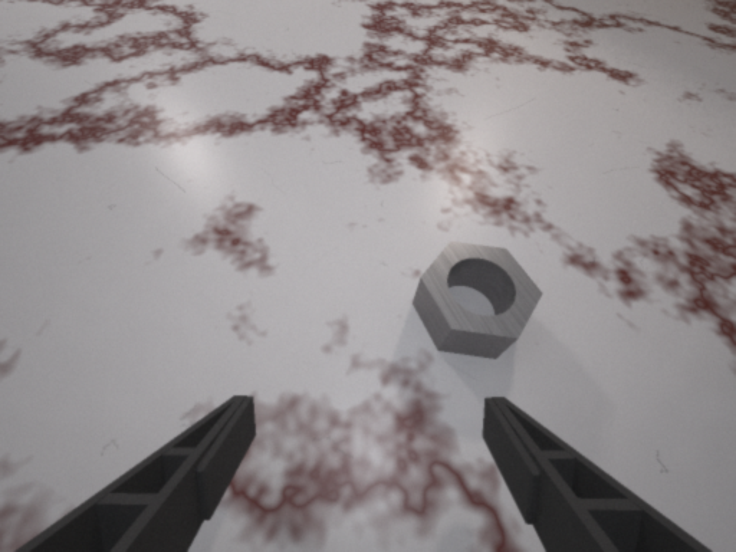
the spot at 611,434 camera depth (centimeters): 11.0
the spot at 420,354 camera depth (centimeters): 12.3
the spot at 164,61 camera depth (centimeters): 24.3
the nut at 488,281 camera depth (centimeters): 13.2
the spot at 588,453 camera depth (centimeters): 10.7
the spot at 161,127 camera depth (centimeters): 19.6
